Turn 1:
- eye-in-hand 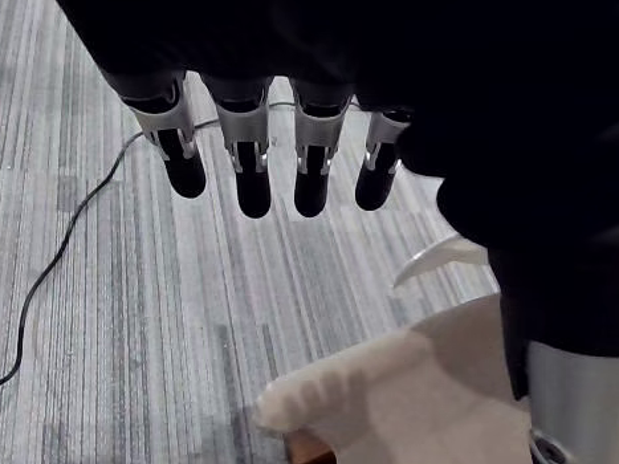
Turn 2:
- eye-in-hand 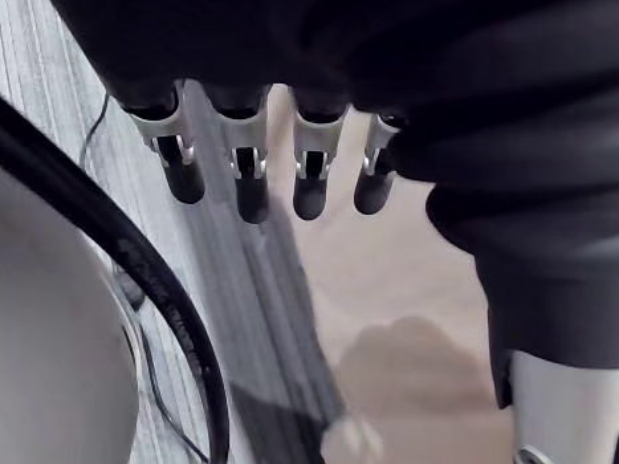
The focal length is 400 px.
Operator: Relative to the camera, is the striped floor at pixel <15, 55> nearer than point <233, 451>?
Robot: No.
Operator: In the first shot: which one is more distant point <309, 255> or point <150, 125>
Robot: My answer is point <309, 255>.
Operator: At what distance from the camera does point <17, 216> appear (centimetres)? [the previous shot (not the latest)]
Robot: Its depth is about 63.5 cm.
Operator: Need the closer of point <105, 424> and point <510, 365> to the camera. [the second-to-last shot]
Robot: It looks like point <510, 365> is nearer.
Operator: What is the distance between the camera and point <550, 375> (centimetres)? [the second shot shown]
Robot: Roughly 6.7 cm from the viewpoint.
